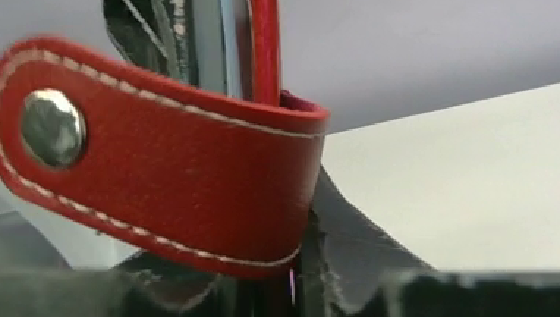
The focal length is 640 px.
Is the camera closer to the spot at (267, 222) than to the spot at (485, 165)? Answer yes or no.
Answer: yes
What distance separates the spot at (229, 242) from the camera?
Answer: approx. 0.084m
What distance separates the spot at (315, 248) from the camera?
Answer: approx. 0.088m
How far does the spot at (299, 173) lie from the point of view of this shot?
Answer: approx. 0.085m
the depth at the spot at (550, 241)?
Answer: approx. 0.661m
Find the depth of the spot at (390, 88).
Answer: approx. 0.861m
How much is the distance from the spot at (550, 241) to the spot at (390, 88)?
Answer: approx. 0.297m
